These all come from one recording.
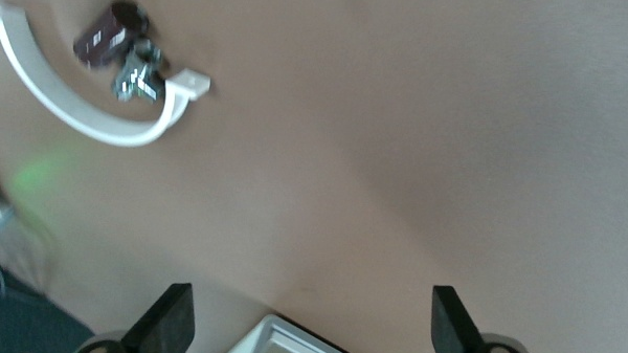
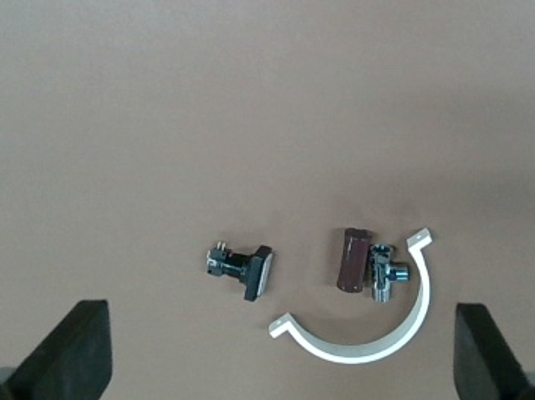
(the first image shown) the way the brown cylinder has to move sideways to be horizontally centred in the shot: right.
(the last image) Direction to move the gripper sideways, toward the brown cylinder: right.
